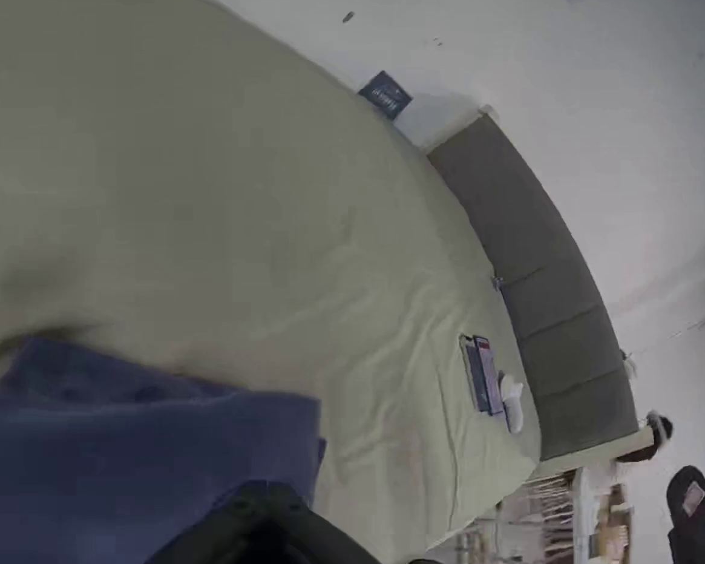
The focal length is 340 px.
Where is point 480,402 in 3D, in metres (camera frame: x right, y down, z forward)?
(0.241, 0.206, 0.579)

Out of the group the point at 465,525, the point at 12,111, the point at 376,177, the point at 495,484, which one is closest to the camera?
the point at 12,111

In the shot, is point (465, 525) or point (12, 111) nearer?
point (12, 111)

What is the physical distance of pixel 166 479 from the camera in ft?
0.45

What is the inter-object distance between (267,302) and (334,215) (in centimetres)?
19.7

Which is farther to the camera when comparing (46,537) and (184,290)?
(184,290)

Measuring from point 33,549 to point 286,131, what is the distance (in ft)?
1.69

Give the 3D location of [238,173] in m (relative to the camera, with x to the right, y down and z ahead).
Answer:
(-0.109, -0.112, 0.324)

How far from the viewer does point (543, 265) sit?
2.974ft

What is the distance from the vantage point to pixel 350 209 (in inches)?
18.96

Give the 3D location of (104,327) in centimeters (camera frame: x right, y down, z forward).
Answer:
(-13.8, 2.2, 15.8)

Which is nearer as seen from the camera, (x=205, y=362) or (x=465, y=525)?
(x=205, y=362)

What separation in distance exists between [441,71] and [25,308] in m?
1.33

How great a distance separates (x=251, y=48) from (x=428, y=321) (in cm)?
62.0

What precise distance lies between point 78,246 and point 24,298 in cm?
5.0

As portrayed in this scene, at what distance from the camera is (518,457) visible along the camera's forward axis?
0.65 metres

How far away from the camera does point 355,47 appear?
0.96m

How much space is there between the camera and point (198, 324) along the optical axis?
8.31 inches

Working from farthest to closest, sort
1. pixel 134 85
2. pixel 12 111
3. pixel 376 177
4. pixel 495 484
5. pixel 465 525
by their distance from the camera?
pixel 376 177
pixel 495 484
pixel 465 525
pixel 134 85
pixel 12 111

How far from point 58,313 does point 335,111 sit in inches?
27.43

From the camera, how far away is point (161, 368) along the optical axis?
17.6cm

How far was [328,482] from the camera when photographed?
0.24 metres

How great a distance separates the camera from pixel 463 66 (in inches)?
42.53
